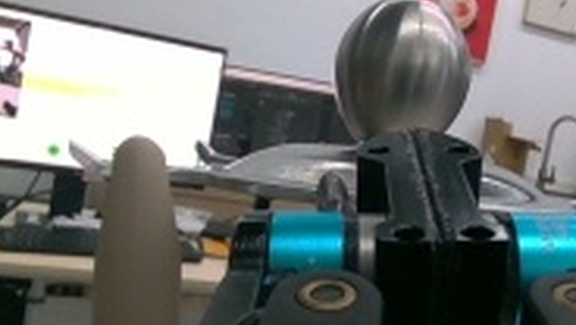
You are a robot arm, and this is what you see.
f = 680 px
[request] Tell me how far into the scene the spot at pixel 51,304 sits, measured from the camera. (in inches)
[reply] 71.4
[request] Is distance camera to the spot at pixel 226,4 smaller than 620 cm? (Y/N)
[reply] Y
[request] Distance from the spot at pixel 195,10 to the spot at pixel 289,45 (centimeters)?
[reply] 42.4
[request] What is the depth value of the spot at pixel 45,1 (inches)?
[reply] 106.7
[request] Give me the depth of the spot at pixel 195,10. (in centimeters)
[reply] 286.5
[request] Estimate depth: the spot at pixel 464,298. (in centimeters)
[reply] 8.6
